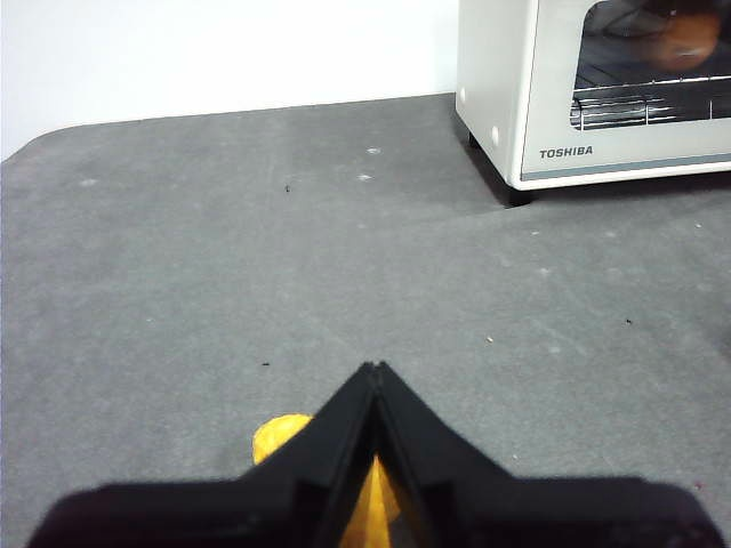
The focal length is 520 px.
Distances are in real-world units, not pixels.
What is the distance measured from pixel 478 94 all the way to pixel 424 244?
0.572 feet

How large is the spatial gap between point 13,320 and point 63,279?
0.049 meters

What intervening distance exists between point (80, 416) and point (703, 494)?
299mm

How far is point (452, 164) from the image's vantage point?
51.9 centimetres

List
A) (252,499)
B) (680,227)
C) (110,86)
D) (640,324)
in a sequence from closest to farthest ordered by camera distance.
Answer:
(252,499), (640,324), (680,227), (110,86)

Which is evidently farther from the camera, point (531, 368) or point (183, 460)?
point (531, 368)

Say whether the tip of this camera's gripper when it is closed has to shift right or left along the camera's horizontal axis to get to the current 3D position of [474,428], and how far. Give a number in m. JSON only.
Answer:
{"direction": "right", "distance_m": 0.048}

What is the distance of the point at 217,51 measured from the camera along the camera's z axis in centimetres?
68.1

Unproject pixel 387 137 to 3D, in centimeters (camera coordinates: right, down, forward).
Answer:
(1.6, -15.8, 59.7)

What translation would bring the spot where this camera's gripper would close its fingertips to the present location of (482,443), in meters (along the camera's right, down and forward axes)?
(0.050, 0.050, 0.123)

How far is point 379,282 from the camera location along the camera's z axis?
360 millimetres

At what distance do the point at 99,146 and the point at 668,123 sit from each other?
0.598 meters

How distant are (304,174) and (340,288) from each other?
20.6 cm

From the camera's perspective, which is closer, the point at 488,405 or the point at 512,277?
the point at 488,405

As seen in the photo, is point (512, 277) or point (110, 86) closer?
point (512, 277)

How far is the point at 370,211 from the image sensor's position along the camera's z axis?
44.7cm

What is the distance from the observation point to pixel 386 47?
0.698 m

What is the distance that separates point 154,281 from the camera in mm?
377

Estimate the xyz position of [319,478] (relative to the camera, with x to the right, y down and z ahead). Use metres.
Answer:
(-0.008, 0.030, 0.077)

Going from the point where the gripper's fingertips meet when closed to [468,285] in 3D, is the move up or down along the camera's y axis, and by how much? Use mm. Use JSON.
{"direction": "up", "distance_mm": 22}

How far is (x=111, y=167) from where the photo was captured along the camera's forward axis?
0.569 meters

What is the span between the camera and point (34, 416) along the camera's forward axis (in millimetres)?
276

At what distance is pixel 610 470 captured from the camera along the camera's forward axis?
0.231 meters

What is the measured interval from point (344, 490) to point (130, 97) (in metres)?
0.748

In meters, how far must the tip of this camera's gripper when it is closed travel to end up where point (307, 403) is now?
0.158

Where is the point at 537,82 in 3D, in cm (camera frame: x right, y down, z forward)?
(11.5, -13.5, 36.7)

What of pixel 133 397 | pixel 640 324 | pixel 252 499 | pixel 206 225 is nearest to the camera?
pixel 252 499
